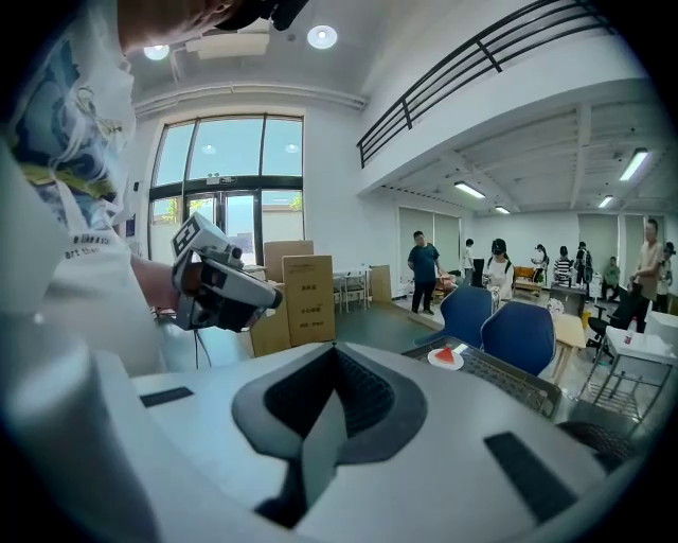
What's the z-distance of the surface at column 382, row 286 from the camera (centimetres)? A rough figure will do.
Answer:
372
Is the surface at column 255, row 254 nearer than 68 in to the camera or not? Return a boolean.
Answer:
False
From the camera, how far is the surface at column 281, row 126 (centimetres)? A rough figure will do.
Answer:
289
